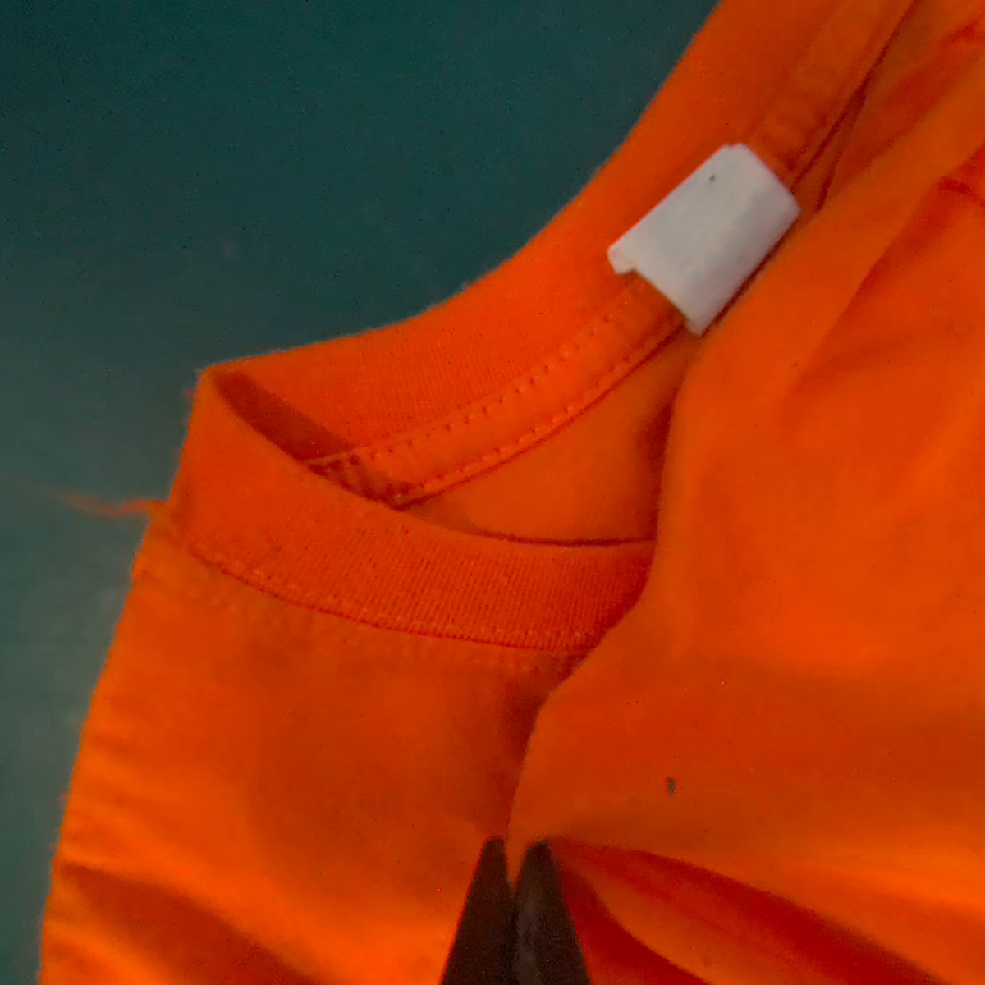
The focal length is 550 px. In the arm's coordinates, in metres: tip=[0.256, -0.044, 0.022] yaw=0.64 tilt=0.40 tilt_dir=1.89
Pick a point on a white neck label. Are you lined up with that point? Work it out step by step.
White neck label: pixel (705, 235)
Where the gripper would land: (503, 782)
Error right in the image ≈ 0.036 m
Error up in the image ≈ 0.095 m
Image right, in the arm's axes = (cos(yaw), sin(yaw)) = (cos(0.64), sin(0.64)) = (0.802, 0.597)
Image up, in the arm's axes = (-sin(yaw), cos(yaw)) = (-0.597, 0.802)
Move = error right × image right + error up × image up = 0.036 × (0.802, 0.597) + 0.095 × (-0.597, 0.802) = (-0.028, 0.098) m
Target = tip + move = (0.256, -0.044) + (-0.028, 0.098) = (0.228, 0.054) m
Distance to move = √((-0.028)² + 0.098²) = 0.102 m
Lined up (within 0.02 m)? 0.102 ≥ 0.02, so no
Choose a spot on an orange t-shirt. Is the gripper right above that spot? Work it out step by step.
Orange t-shirt: pixel (927, 598)
Where the gripper would land: (503, 782)
Error right in the image ≈ 0.081 m
Error up in the image ≈ 0.033 m
Image right, in the arm's axes = (cos(yaw), sin(yaw)) = (cos(0.64), sin(0.64)) = (0.802, 0.597)
Image up, in the arm's axes = (-sin(yaw), cos(yaw)) = (-0.597, 0.802)
Move = error right × image right + error up × image up = 0.081 × (0.802, 0.597) + 0.033 × (-0.597, 0.802) = (0.045, 0.075) m
Target = tip + move = (0.256, -0.044) + (0.045, 0.075) = (0.301, 0.031) m
Distance to move = √(0.045² + 0.075²) = 0.087 m
Lined up (within 0.02 m)? 0.087 ≥ 0.02, so no
